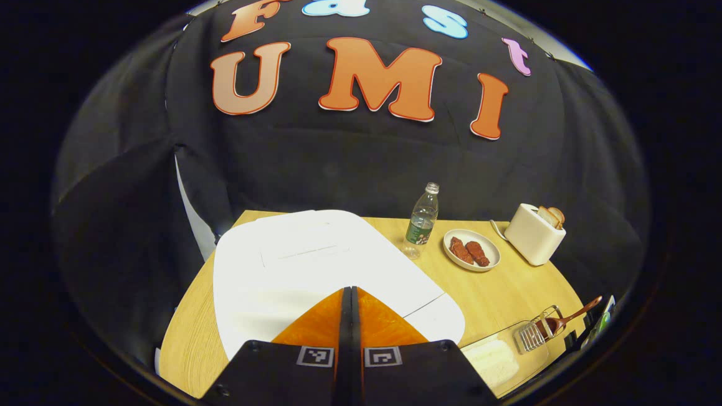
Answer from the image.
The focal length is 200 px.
distance camera point 192,154
A. 18.1 centimeters
B. 31.6 centimeters
C. 96.8 centimeters
D. 55.3 centimeters
D.
Point 195,162: less than 40 centimeters from camera?
A. No
B. Yes
A.
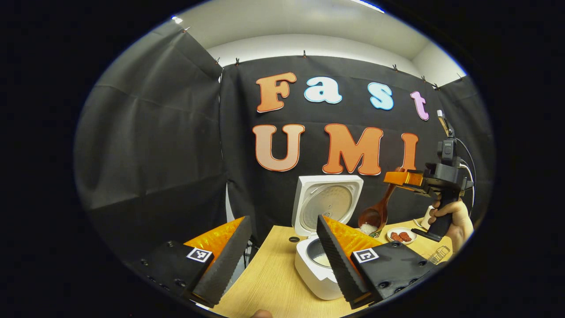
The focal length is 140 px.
distance camera point 275,158
A. 80.7 centimeters
B. 345.4 centimeters
C. 714.5 centimeters
D. 167.0 centimeters
A.
Point 381,145: less than 30 centimeters from camera?
A. Yes
B. No
B.
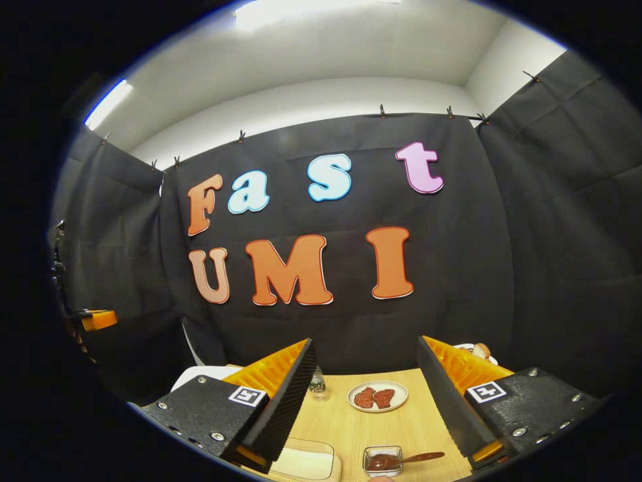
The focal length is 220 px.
distance camera point 297,93
A. 242.3 centimeters
B. 28.3 centimeters
C. 118.4 centimeters
D. 57.9 centimeters
C.
Point 237,288: less than 200 centimeters from camera?
A. No
B. Yes
B.
